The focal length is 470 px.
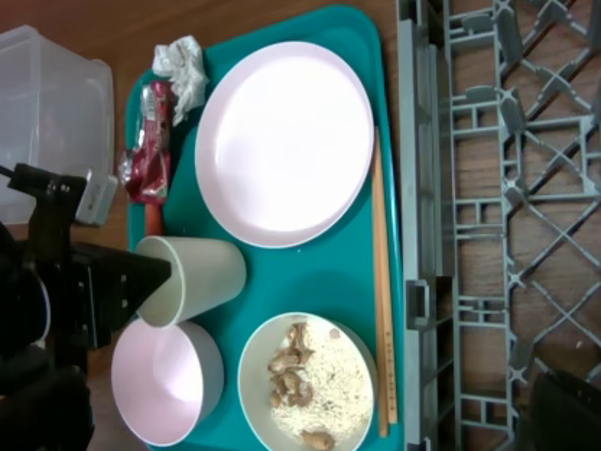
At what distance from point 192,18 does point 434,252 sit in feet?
1.259

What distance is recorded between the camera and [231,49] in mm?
472

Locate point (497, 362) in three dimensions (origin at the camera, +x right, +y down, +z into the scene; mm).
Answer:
(144, 99, 338)

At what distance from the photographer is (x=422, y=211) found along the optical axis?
29.3 centimetres

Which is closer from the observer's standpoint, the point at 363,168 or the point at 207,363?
the point at 363,168

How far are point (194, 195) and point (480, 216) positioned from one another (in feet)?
0.953

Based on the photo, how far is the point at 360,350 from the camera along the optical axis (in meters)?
0.356

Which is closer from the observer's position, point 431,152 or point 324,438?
point 431,152

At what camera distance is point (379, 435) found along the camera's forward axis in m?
0.383

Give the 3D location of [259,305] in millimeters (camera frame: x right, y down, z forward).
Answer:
(-39, 77, 451)

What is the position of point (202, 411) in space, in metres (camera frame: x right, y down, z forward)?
(-0.088, 0.168, 0.425)

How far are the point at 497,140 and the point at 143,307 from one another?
1.033 feet

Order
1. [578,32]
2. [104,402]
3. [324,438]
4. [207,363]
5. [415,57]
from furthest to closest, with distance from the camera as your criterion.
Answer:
[104,402]
[207,363]
[324,438]
[578,32]
[415,57]

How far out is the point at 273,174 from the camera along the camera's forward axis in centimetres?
44.7

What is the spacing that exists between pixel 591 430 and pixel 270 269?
0.379 m

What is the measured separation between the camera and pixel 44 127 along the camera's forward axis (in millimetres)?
480

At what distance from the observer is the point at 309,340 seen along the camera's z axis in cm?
41.1

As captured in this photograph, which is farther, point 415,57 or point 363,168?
point 363,168

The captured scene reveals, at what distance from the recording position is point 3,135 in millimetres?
690

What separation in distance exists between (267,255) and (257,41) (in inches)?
8.20

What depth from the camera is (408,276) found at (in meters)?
0.281

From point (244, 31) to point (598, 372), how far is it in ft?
1.406

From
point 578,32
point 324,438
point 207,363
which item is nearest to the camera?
point 578,32
